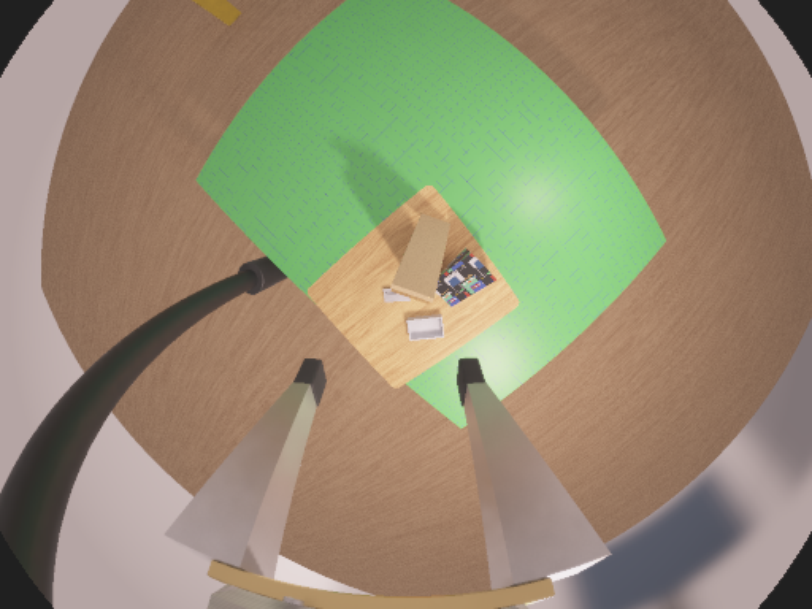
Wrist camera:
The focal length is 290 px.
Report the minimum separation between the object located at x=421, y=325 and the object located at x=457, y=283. ~2.8 cm.
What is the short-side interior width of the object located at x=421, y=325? ~4.8 cm.
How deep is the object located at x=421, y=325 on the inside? ~1.8 cm.
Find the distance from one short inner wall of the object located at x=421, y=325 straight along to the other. ~7.9 cm.
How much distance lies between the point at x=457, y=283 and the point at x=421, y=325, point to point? ~14.9 cm.
